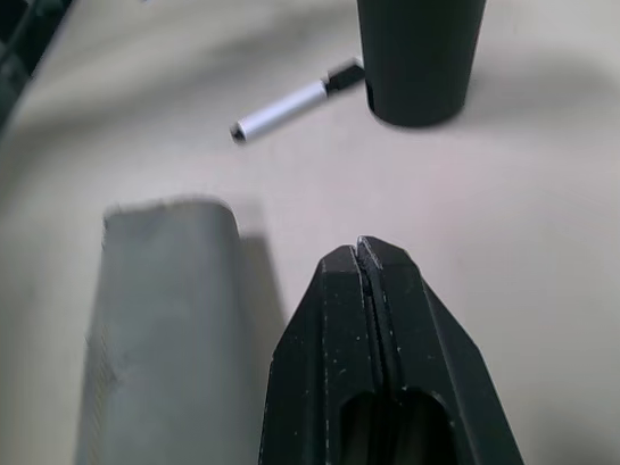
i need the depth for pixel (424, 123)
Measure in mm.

237mm

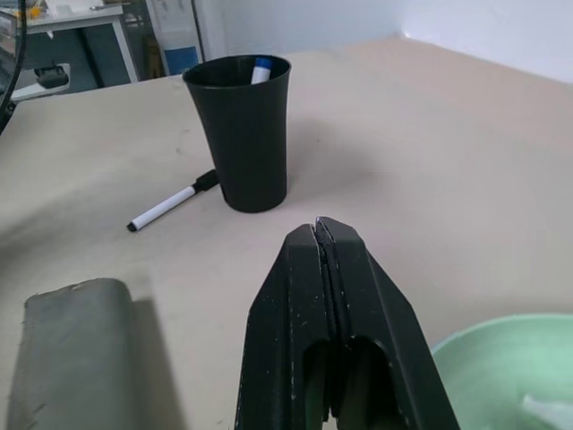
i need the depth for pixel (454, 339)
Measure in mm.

158mm

